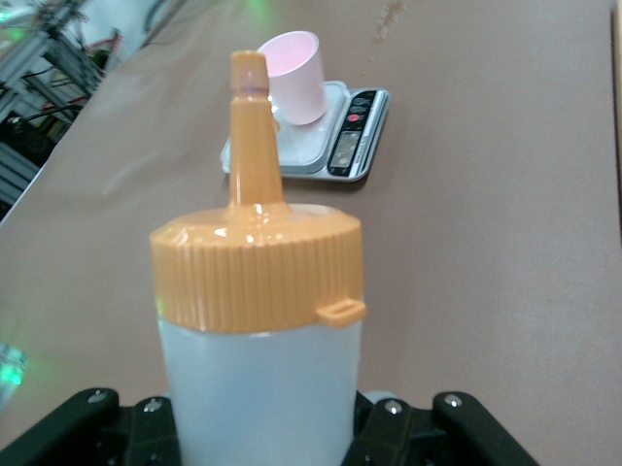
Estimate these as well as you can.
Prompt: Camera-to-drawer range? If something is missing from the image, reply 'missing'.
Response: missing

Prompt: Report the depth value at the cup. If something is missing from the image, reply 'missing'.
Response: 0.392 m.

